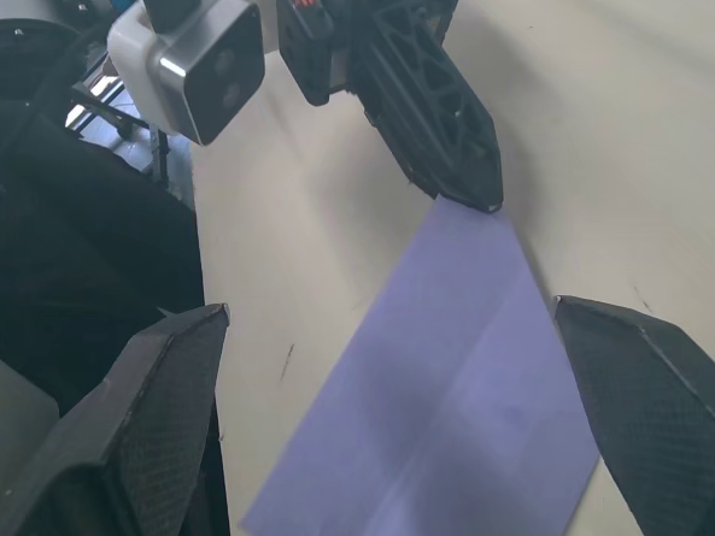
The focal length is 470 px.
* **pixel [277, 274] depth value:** 225mm
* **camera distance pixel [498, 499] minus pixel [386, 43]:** -26mm
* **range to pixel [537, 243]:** 160mm
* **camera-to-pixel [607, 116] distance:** 167mm
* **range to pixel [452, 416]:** 141mm
